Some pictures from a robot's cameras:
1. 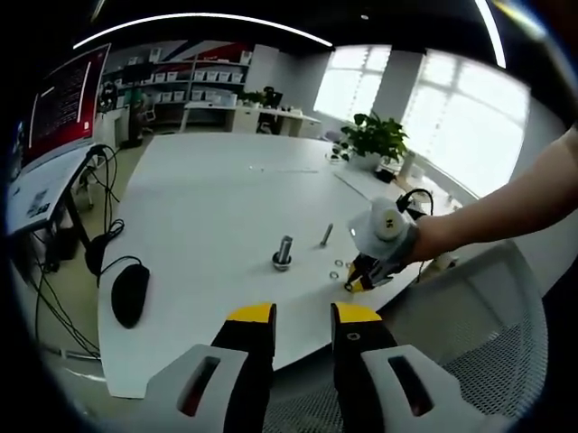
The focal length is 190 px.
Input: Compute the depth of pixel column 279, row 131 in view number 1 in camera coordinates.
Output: 3.66 metres.
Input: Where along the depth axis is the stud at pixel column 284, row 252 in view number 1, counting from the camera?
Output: 0.32 metres.
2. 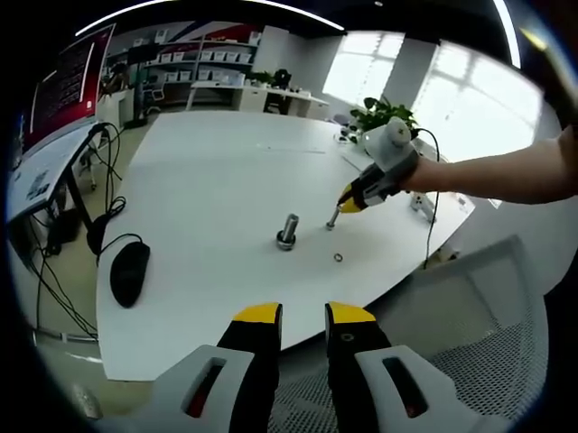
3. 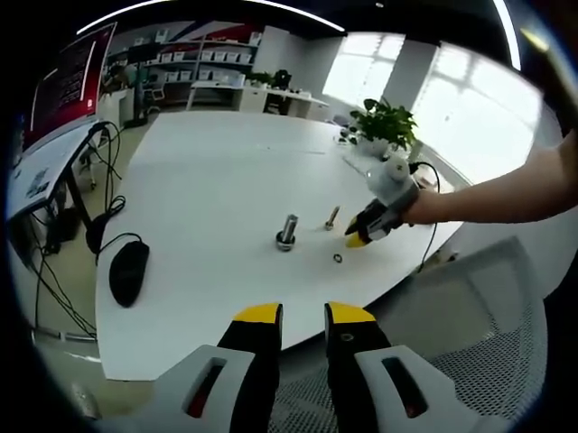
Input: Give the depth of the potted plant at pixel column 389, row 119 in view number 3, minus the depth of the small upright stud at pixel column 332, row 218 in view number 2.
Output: 0.49 metres.
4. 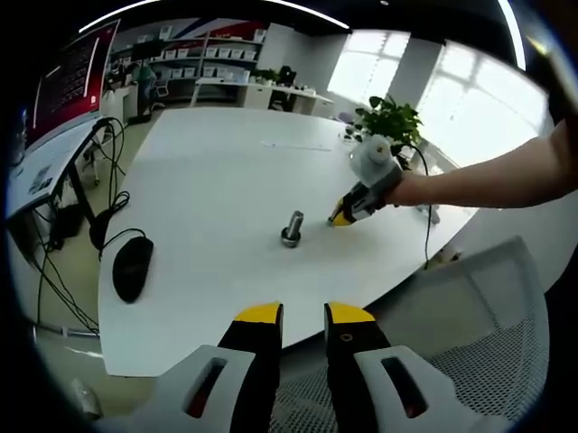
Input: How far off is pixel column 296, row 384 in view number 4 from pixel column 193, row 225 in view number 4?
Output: 0.31 metres.
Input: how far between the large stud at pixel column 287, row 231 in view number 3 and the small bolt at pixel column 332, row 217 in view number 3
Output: 0.12 metres.
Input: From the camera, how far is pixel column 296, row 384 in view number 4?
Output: 0.18 metres.
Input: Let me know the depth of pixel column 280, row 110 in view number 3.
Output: 3.54 metres.
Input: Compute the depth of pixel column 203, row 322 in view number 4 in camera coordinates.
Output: 0.20 metres.
